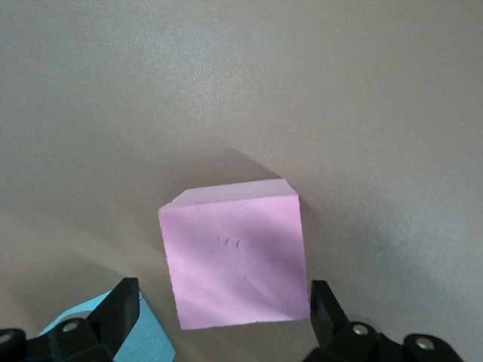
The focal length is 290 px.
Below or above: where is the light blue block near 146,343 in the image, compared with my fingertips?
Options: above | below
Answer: below
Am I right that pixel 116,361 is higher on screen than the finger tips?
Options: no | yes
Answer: no
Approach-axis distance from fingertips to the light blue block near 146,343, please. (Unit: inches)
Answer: 0.8 in
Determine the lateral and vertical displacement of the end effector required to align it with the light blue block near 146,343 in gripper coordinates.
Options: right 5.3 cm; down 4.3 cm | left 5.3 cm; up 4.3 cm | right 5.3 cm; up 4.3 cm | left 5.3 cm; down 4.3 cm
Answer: left 5.3 cm; down 4.3 cm
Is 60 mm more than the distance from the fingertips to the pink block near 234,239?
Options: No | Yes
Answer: Yes
